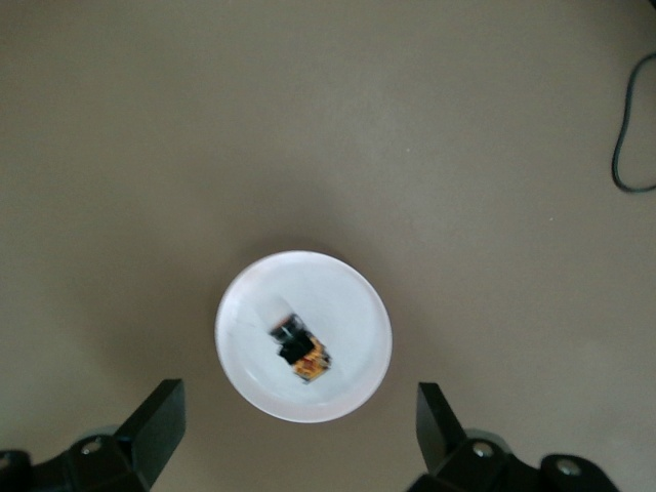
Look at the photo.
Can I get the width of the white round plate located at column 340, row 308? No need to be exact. 19 cm.
